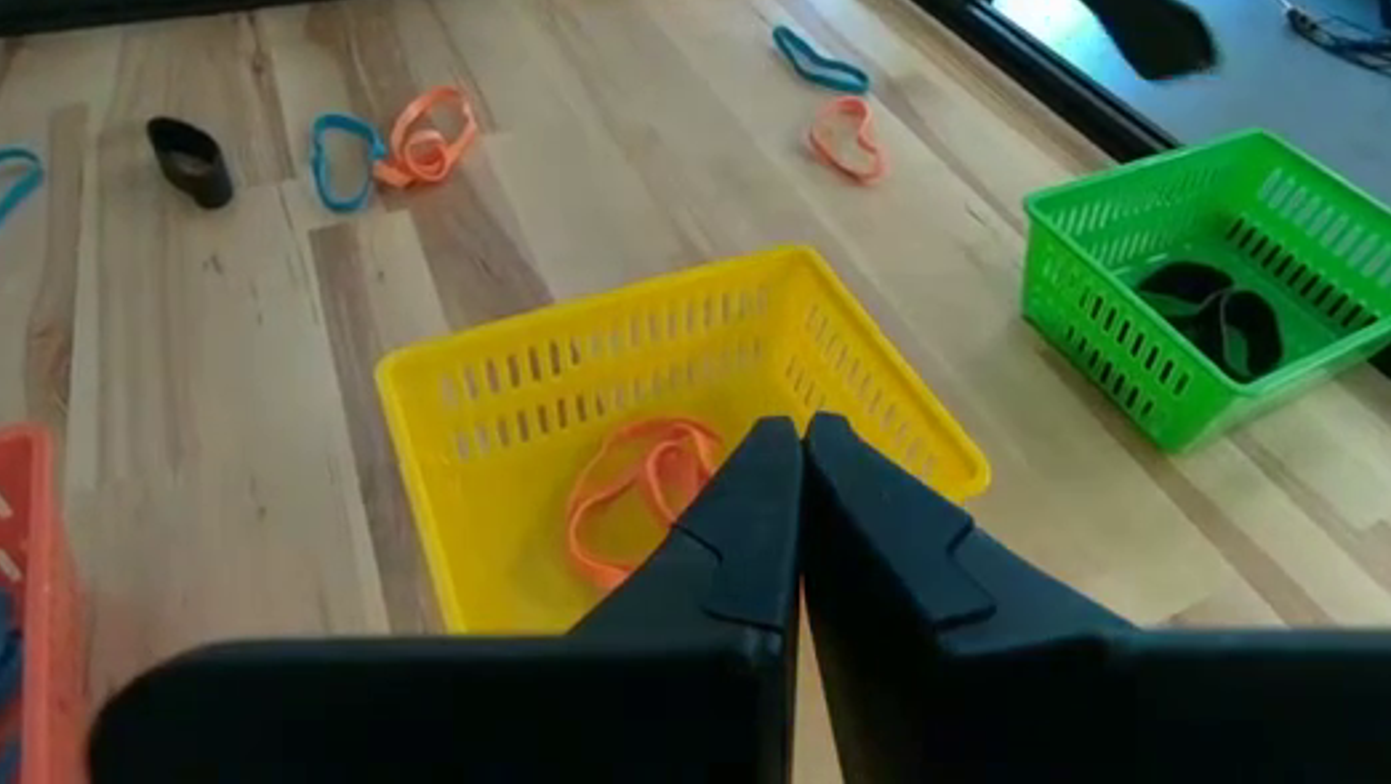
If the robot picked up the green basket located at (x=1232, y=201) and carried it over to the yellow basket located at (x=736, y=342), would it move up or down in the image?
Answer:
Down.
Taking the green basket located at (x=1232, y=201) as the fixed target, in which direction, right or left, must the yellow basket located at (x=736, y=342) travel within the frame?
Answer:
Right.
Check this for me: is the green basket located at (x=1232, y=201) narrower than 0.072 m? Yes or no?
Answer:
No.
